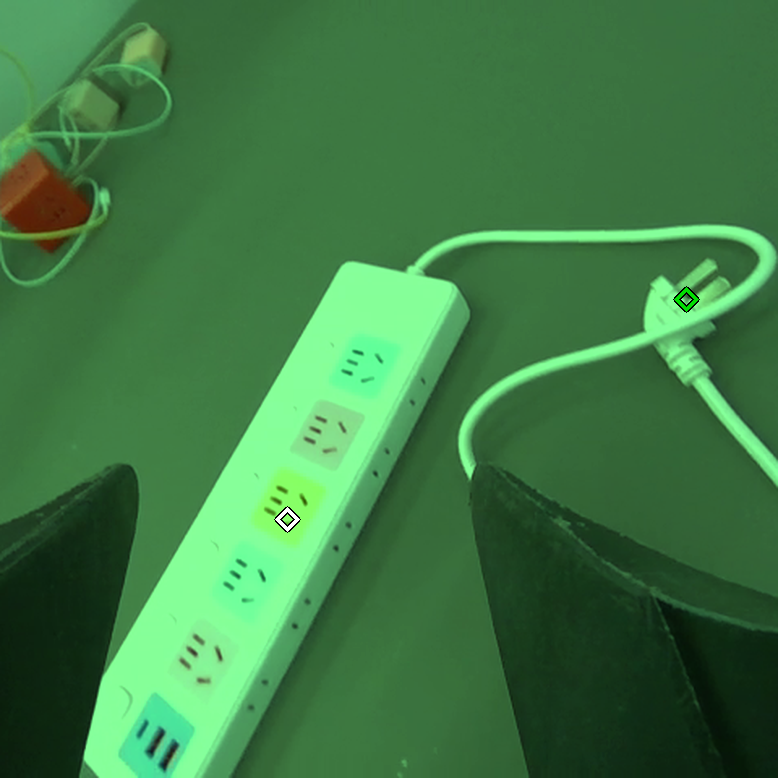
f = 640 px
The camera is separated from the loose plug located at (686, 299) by 28.4 cm.
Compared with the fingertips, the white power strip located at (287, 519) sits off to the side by 1.2 cm left.
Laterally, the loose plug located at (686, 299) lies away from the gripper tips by 17.0 cm right.
